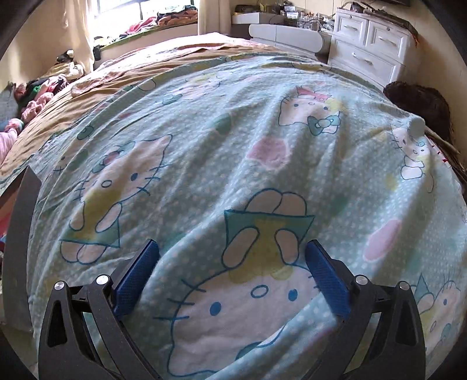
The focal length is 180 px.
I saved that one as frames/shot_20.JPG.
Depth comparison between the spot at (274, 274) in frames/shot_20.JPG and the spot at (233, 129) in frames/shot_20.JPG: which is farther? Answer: the spot at (233, 129) in frames/shot_20.JPG
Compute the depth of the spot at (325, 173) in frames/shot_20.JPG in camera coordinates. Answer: ~4.7 inches
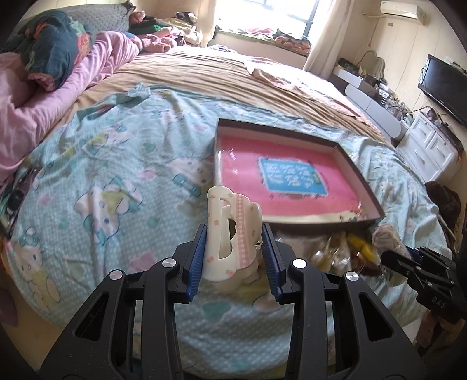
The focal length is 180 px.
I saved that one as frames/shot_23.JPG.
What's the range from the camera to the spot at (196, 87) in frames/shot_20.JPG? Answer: ~8.9 inches
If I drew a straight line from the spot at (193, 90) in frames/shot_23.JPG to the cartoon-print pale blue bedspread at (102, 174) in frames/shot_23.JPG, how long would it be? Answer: ~16.5 inches
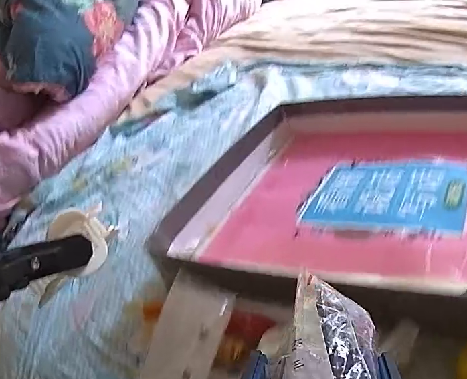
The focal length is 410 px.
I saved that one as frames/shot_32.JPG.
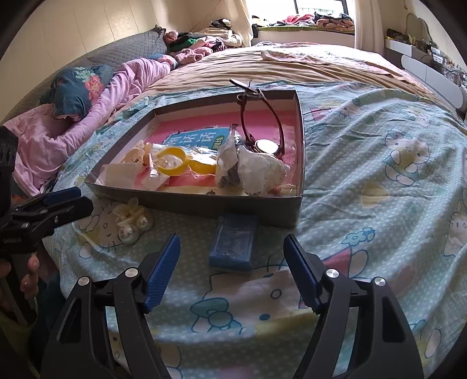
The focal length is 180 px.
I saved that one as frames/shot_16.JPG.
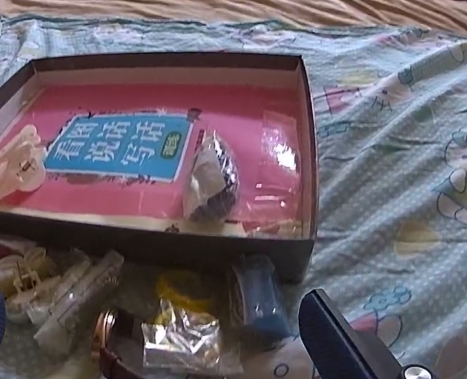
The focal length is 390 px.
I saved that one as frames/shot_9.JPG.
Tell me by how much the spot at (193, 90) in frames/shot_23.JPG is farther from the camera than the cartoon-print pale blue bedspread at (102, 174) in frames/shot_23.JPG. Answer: ~11.5 inches
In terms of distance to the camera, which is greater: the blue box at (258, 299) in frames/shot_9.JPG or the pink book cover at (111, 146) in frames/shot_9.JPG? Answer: the pink book cover
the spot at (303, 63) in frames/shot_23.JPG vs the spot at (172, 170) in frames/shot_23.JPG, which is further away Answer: the spot at (303, 63) in frames/shot_23.JPG
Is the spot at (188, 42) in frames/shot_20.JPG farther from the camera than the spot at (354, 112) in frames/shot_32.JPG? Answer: yes
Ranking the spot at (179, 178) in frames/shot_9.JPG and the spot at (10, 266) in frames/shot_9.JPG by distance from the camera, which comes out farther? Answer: the spot at (179, 178) in frames/shot_9.JPG
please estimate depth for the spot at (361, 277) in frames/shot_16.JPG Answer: ~3.7 inches
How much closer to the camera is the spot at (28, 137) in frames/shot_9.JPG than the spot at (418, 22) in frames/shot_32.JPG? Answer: 14.3 inches
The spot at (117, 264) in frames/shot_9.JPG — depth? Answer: ~8.7 inches
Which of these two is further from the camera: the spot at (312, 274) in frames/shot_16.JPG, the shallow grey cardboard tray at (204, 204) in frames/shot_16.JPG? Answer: the shallow grey cardboard tray at (204, 204) in frames/shot_16.JPG
